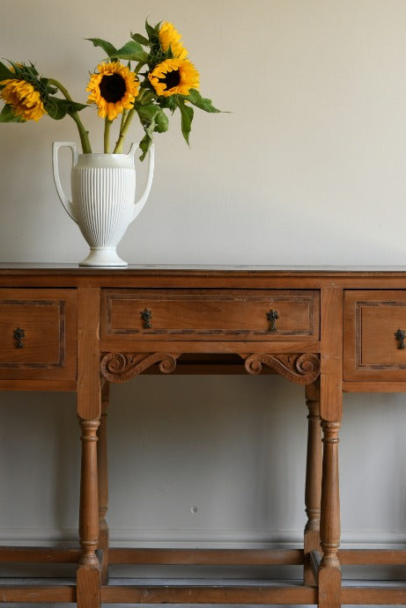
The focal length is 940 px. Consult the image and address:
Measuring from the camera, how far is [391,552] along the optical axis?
2700 mm

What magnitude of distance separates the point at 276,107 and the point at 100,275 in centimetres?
83

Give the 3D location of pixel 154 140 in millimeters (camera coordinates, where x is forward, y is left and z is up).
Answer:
(2791, 144, 488)

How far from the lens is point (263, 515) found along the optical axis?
2.84 m

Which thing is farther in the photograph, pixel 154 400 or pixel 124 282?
pixel 154 400

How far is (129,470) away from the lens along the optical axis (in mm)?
2841

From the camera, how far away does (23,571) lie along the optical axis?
9.23 feet

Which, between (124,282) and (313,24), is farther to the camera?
(313,24)

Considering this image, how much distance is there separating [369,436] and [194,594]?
0.75 m

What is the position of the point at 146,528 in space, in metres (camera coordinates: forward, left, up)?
(2.85, 0.17, -0.67)

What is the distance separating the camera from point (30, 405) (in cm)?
284

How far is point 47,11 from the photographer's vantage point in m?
2.76

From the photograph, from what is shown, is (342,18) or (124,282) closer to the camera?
(124,282)

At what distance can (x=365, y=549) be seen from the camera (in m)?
2.76

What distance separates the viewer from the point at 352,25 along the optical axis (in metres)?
2.76

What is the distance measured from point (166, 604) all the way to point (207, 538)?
11.0 inches

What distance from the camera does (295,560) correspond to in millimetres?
2707

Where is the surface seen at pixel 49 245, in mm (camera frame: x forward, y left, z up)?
(2807, 456, 173)

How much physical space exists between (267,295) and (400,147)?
0.76 metres

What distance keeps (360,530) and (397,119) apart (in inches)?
48.4

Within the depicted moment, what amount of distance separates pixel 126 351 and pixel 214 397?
1.87ft
